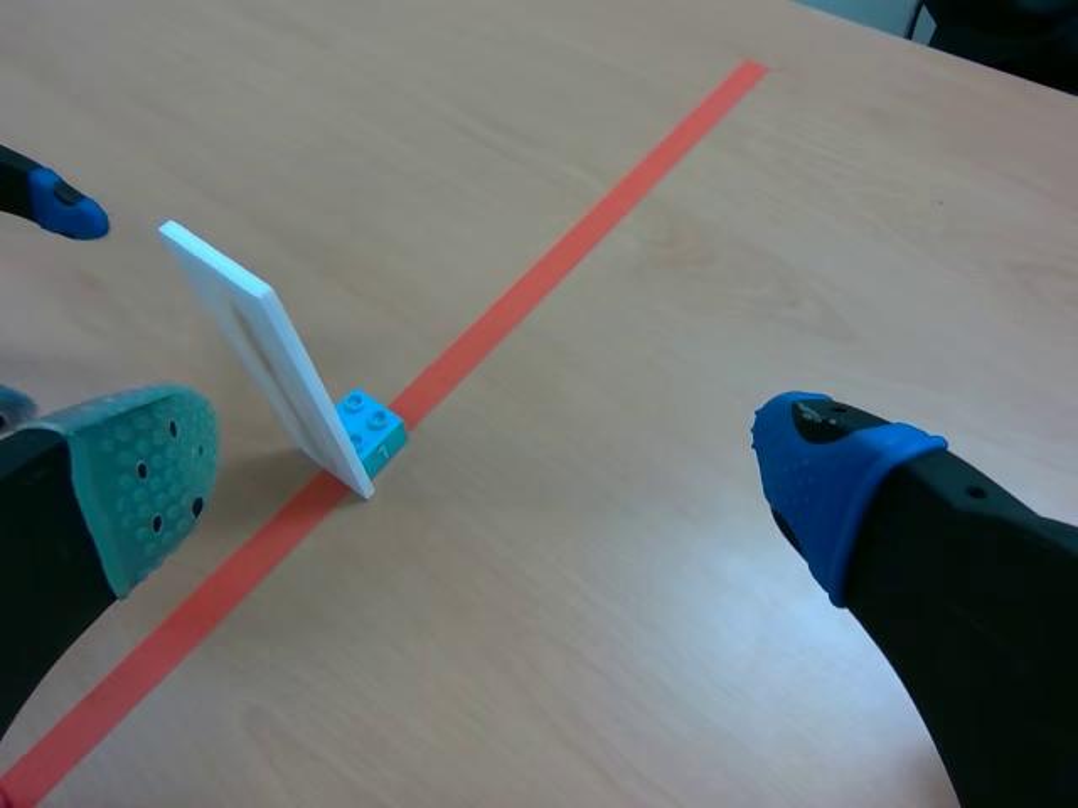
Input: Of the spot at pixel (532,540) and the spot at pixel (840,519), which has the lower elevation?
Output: the spot at pixel (532,540)
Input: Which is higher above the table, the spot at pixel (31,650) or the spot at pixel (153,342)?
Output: the spot at pixel (31,650)
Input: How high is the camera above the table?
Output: 30.1 cm
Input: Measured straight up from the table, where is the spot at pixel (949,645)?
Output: 22.3 cm
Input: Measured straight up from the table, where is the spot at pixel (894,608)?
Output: 21.6 cm
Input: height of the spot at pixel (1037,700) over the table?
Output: 23.2 cm
